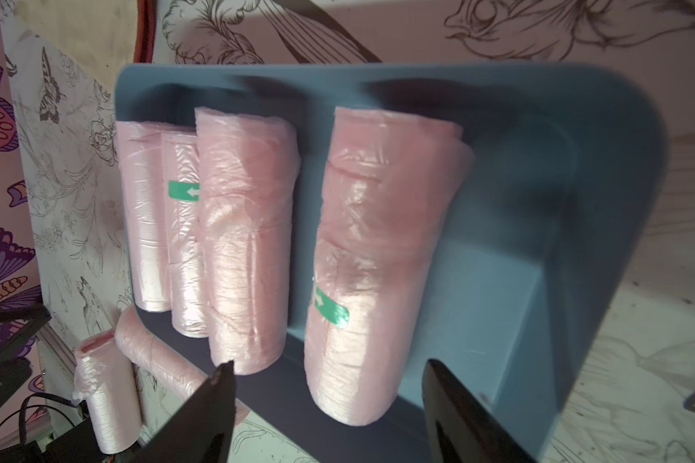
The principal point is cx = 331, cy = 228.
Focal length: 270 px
Could you estimate how far the green sticker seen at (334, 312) is from the gripper's fingertips in each direction? Please give signed x, y, z in centimetres, where the axes are x right, y down, z forward.
(0.1, -1.6, 2.1)

Vector, fingertips to the roll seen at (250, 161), camera axes x right, y down, z forward, centimetres.
(-3.8, -7.8, 3.4)

